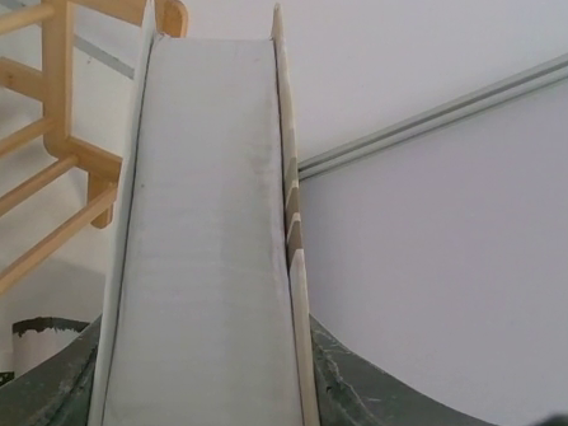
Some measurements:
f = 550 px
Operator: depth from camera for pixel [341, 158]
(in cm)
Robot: 108.3 centimeters.
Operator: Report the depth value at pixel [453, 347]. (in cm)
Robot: 88.5 centimeters.
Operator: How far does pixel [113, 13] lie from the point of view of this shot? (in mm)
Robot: 484 millimeters.
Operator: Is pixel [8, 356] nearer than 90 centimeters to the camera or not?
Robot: Yes.
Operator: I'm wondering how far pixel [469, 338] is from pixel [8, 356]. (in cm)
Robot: 68.1 centimeters.
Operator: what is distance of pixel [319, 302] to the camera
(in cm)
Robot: 103.8 centimeters.
